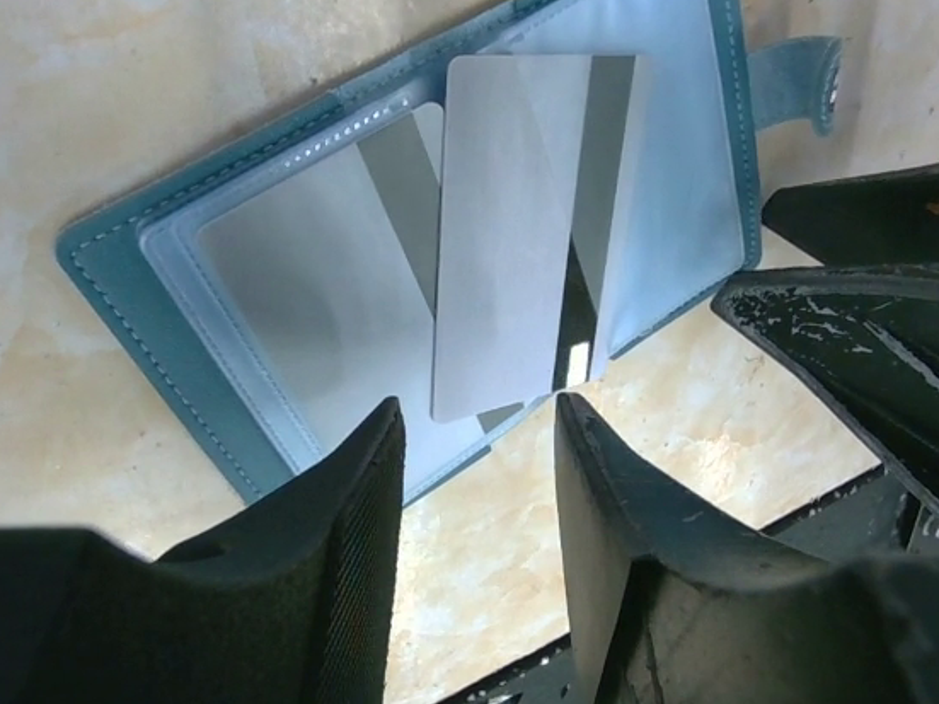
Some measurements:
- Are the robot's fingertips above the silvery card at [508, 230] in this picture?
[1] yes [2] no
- [2]
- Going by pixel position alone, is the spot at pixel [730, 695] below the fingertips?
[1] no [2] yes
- [2]
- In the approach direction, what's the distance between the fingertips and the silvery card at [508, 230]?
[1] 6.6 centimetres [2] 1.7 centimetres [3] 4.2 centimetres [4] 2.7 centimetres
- [3]
